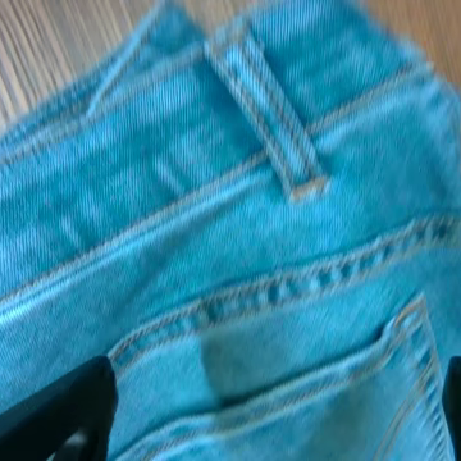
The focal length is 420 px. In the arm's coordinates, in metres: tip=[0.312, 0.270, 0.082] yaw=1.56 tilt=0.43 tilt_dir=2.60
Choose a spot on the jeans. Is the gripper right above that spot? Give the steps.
Jeans: pixel (215, 226)
Going straight down, the gripper lands at: (232, 286)
Offset right in the image ≈ -0.008 m
Offset up in the image ≈ 0.028 m
Image right, in the arm's axes = (cos(yaw), sin(yaw)) = (cos(1.56), sin(1.56)) = (0.011, 1.000)
Image up, in the arm's axes = (-sin(yaw), cos(yaw)) = (-1.000, 0.011)
Move = offset right * image right + offset up * image up = -0.008 * (0.011, 1.000) + 0.028 * (-1.000, 0.011) = (-0.028, -0.008) m
Target = tip + move = (0.312, 0.270) + (-0.028, -0.008) = (0.284, 0.262) m
Length of the move = sqrt((-0.028)^2 + (-0.008)^2) = 0.029 m
Lined up (within 0.02 m)? 0.029 >= 0.02, so no
